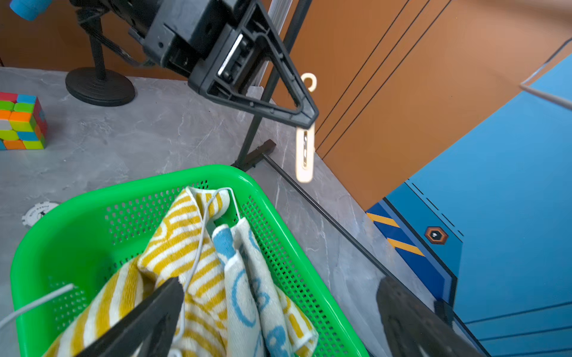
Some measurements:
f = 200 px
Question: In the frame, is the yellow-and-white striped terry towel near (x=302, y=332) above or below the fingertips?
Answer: Below

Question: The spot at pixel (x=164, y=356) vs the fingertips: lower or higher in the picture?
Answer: Lower

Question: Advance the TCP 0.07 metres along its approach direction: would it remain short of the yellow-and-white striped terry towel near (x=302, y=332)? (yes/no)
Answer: Yes

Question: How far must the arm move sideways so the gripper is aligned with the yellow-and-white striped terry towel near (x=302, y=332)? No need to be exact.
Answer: Right by 3 centimetres

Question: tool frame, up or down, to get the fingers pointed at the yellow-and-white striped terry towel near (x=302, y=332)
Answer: Down

